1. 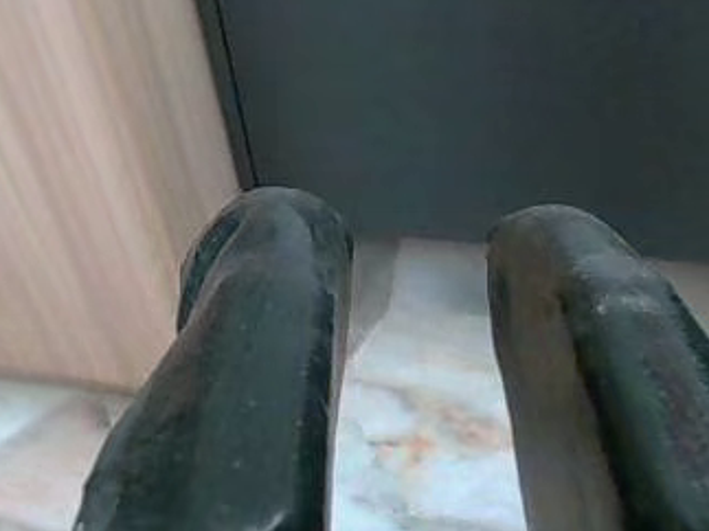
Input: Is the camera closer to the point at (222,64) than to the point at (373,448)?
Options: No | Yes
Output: Yes
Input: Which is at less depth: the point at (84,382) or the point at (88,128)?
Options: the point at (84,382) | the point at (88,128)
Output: the point at (88,128)
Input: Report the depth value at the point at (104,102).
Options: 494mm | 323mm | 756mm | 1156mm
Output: 756mm
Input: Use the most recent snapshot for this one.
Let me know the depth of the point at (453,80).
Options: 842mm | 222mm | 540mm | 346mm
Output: 842mm
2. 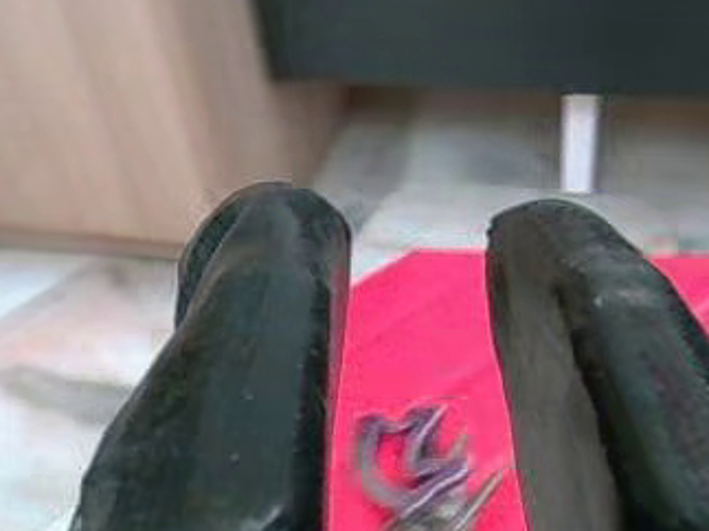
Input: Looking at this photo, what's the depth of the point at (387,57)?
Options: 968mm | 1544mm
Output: 968mm
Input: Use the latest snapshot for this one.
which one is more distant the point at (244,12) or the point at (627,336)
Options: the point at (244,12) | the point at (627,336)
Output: the point at (244,12)
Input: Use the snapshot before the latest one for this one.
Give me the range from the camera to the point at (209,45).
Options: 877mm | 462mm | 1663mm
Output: 877mm
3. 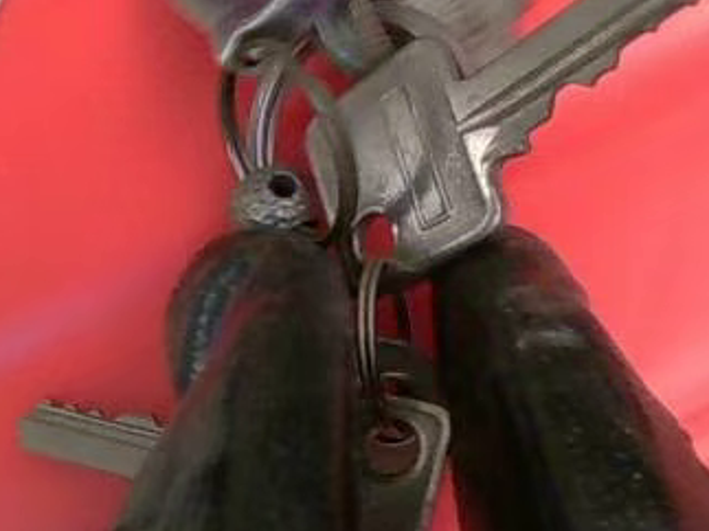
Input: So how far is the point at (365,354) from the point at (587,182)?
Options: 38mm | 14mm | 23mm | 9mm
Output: 38mm
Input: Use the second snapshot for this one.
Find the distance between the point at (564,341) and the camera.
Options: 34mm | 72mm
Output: 72mm
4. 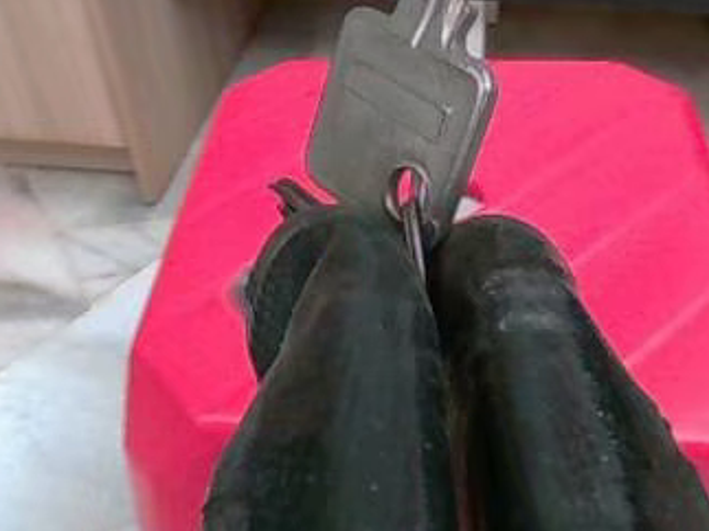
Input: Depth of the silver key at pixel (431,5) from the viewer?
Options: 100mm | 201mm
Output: 100mm
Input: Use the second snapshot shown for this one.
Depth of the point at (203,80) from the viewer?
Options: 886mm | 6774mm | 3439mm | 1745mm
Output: 886mm
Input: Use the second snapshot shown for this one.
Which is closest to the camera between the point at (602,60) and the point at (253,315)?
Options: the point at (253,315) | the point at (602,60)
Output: the point at (253,315)
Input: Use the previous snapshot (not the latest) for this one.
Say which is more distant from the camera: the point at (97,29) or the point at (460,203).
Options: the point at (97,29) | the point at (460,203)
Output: the point at (97,29)
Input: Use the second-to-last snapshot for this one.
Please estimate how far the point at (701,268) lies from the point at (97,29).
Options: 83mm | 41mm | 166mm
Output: 83mm
